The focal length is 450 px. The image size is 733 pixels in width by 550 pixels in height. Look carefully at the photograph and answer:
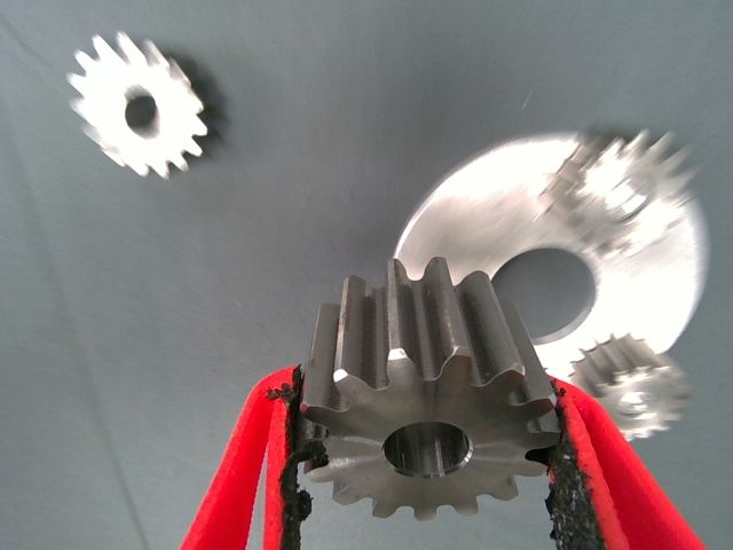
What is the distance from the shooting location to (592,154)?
0.565ft

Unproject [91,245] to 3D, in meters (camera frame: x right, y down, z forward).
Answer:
(-0.129, -0.016, 0.202)

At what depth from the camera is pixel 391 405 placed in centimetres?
7.6

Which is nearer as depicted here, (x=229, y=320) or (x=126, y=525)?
(x=229, y=320)

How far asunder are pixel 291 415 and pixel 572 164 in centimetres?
15.1

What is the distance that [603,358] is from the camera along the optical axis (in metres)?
0.203

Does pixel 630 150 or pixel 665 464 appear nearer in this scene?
pixel 630 150

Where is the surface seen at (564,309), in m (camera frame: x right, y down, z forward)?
(0.090, 0.014, 0.211)

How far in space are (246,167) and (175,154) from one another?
0.028m

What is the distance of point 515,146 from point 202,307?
0.523ft

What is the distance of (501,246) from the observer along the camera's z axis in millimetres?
195

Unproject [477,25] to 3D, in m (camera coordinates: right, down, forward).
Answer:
(0.038, -0.094, 0.164)

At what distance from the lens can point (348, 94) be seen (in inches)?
6.85

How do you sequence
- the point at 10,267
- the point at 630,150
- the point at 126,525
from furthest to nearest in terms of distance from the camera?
the point at 126,525 > the point at 10,267 > the point at 630,150

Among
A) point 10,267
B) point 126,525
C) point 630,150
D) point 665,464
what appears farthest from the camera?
point 126,525

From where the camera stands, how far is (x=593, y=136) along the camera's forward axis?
7.00 inches

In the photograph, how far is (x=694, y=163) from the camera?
0.182 m

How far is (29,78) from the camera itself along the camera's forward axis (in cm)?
17.1

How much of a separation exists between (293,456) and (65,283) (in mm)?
193

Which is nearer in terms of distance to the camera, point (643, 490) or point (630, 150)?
point (643, 490)

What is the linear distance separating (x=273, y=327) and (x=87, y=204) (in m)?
0.098

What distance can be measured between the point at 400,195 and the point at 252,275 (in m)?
0.077

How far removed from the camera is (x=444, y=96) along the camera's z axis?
0.174 meters
